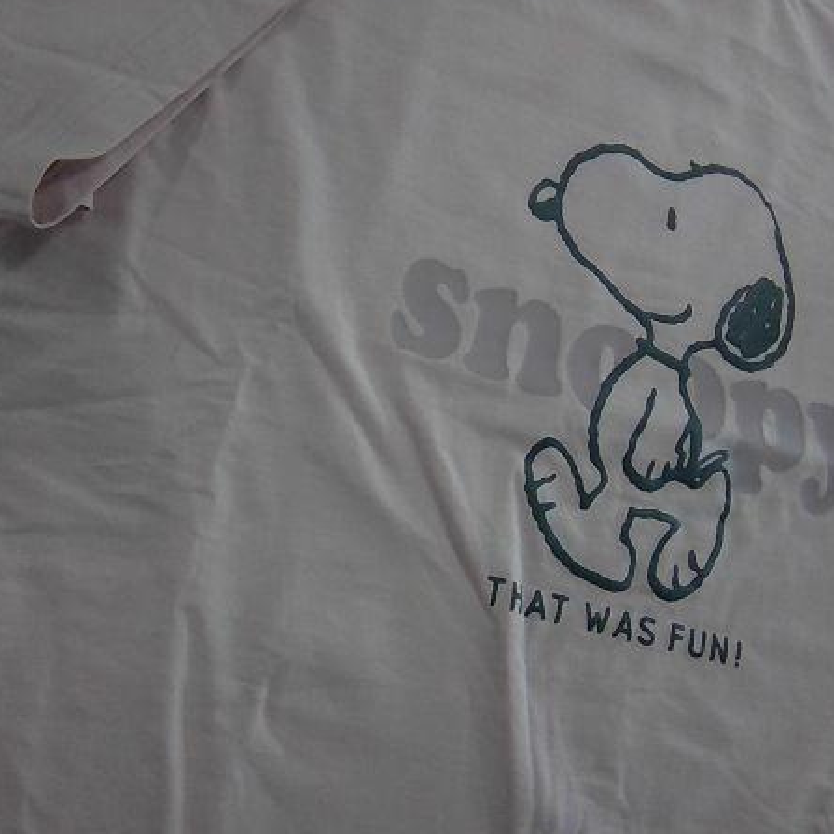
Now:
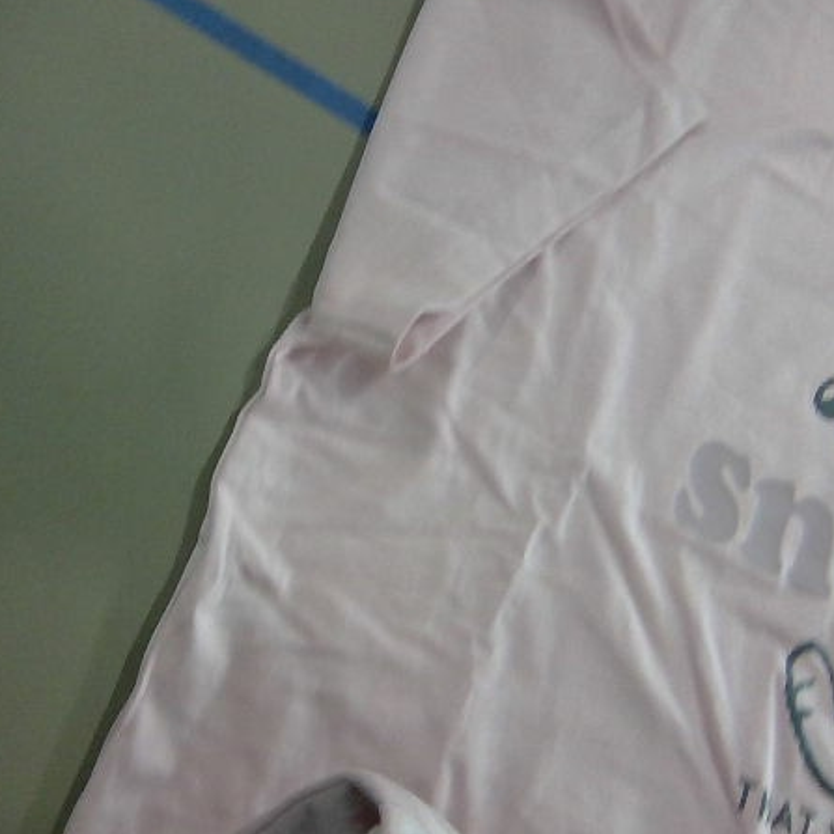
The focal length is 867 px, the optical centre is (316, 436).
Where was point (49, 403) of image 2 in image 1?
out of view
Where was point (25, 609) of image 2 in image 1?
out of view
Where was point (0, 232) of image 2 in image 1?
out of view
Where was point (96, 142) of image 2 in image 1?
out of view
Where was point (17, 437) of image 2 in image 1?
out of view
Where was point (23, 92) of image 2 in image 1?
out of view
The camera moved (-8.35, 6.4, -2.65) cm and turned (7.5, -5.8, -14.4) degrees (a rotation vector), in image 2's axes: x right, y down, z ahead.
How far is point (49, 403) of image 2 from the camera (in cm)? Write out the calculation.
In image 1: out of view, so can't triangulate
Depth by eye ≈ 25.8 cm
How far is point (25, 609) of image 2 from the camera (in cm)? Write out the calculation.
In image 1: out of view, so can't triangulate
Depth by eye ≈ 24.7 cm
